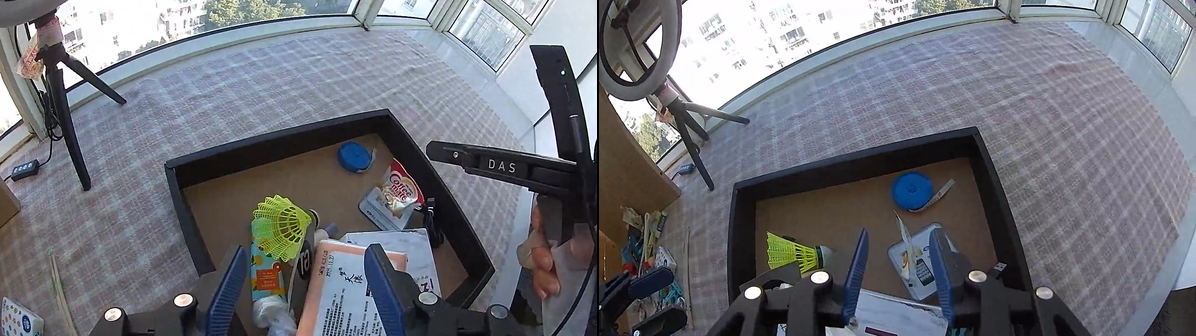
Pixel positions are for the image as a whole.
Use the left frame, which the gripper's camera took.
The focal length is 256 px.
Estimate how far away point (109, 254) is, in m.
0.219
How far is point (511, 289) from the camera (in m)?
0.347
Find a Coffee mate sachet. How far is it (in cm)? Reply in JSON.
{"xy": [404, 189], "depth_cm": 33.5}
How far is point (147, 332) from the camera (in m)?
0.058
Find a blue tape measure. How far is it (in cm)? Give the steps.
Location: (354, 157)
Edges: (339, 149), (370, 166)
Apparent size = √((370 − 339)² + (166 − 149)²) = 35 px
Real size ≈ 5.3 cm
Depth = focal length × real size / apparent size = 256 × 5.3 / 35 = 38.8 cm
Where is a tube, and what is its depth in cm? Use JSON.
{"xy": [267, 276], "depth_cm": 25.2}
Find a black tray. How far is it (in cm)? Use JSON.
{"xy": [397, 127], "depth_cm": 39.3}
